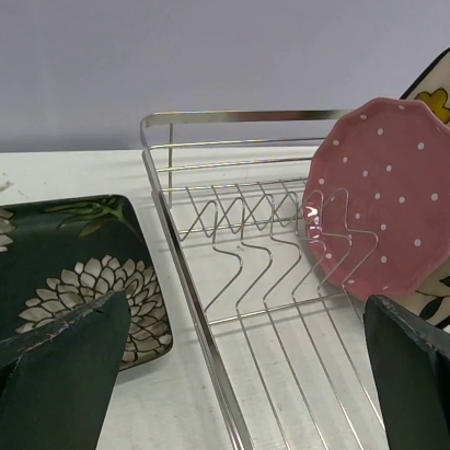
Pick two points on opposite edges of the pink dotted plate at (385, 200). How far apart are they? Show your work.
True size ≈ 19.1 cm
Edge pixels: (370, 101), (401, 295)
Size in pixels = √((401 - 370)² + (295 - 101)²) = 196 px
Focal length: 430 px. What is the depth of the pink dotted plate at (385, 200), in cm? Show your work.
Depth = focal length × true size / size in pixels = 430 × 19.1 / 196 = 41.9 cm
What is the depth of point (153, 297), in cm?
39.5
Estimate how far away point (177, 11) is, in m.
0.433
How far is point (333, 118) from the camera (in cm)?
49.0
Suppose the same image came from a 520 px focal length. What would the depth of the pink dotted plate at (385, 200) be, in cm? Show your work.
Depth = focal length × true size / size in pixels = 520 × 19.1 / 196 = 50.7 cm
